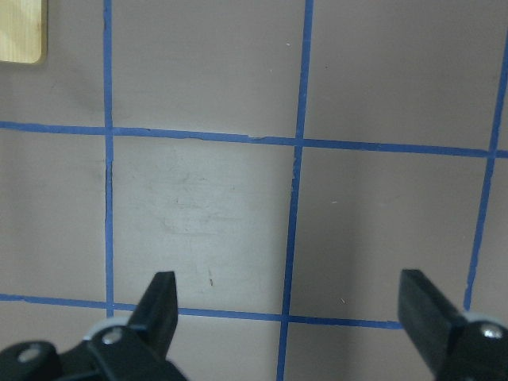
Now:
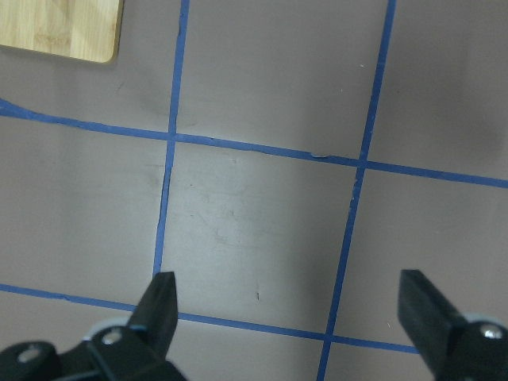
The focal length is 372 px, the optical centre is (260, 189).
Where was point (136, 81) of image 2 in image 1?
[68, 79]
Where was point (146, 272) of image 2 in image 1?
[99, 268]
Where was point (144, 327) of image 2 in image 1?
on the gripper
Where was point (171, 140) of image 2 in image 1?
[108, 134]
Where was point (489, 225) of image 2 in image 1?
[432, 193]
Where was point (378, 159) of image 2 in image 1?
[314, 137]
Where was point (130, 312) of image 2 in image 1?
[88, 308]
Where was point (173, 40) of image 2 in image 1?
[99, 34]
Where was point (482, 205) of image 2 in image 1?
[423, 173]
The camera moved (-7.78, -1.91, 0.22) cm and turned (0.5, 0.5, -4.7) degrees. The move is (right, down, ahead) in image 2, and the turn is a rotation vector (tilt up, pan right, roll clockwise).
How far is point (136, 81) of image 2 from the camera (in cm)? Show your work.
Match in image 1: (68, 79)
Lens distortion: small
Without the rotation = (68, 79) rotated by (-0.5, -0.5, 4.7) degrees = (74, 67)
Parallax in x = 74 - 136 = -62 px
Pixels from centre = 74 - 260 = -186 px
Depth = (focal length * move right - pixels from centre * move ahead) / parallax = (372 * (-7.78) - (-186) * 0.22) / (-62) = (-2894.16 - (-40.92)) / (-62) = -2853.24 / (-62) = 46.0 cm
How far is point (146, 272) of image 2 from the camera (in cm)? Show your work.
Match in image 1: (99, 268)
Lens distortion: small
Without the rotation = (99, 268) rotated by (-0.5, -0.5, 4.7) degrees = (89, 258)
Parallax in x = 89 - 146 = -57 px
Pixels from centre = 89 - 260 = -171 px
Depth = (focal length * move right - pixels from centre * move ahead) / parallax = (372 * (-7.78) - (-171) * 0.22) / (-57) = (-2894.16 - (-37.62)) / (-57) = -2856.54 / (-57) = 50.1 cm
